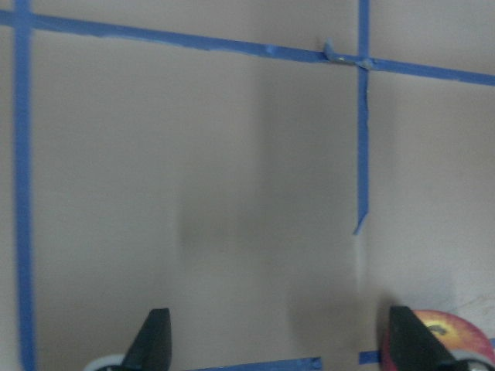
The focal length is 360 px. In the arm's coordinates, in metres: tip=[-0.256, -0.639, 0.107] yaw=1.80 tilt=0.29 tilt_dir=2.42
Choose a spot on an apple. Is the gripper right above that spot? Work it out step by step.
Apple: pixel (458, 334)
Going straight down, the gripper lands at: (233, 273)
Gap right in the picture ≈ 0.181 m
Gap up in the picture ≈ -0.058 m
Picture right, in the arm's axes = (cos(yaw), sin(yaw)) = (cos(1.80), sin(1.80)) = (-0.227, 0.974)
Picture up, in the arm's axes = (-sin(yaw), cos(yaw)) = (-0.974, -0.227)
Move = gap right × picture right + gap up × picture up = 0.181 × (-0.227, 0.974) + (-0.058) × (-0.974, -0.227) = (0.015, 0.189) m
New position = tip + move = (-0.256, -0.639) + (0.015, 0.189) = (-0.241, -0.450) m
Length of the move = √(0.015² + 0.189²) = 0.190 m
Lined up (within 0.02 m)? 0.190 ≥ 0.02, so no
